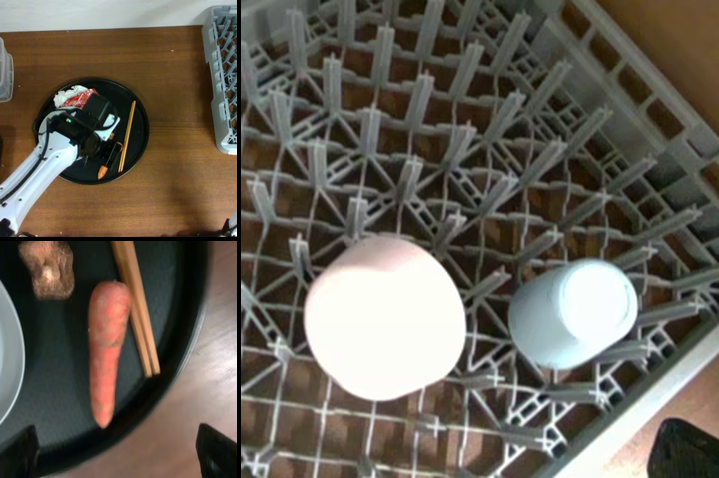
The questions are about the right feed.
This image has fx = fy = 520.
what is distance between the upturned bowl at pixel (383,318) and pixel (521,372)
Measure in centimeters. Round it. 16
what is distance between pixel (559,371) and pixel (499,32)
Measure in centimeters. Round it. 33
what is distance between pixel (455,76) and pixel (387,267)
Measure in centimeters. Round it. 25
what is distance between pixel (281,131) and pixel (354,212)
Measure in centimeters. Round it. 11
